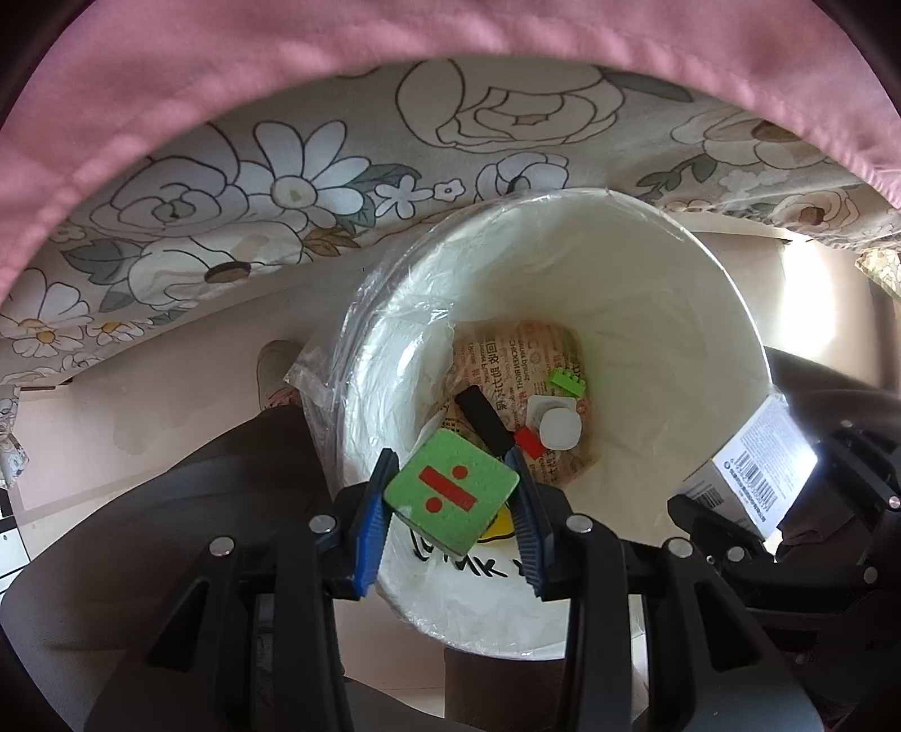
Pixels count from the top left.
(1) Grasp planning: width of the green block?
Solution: 2.8 cm.
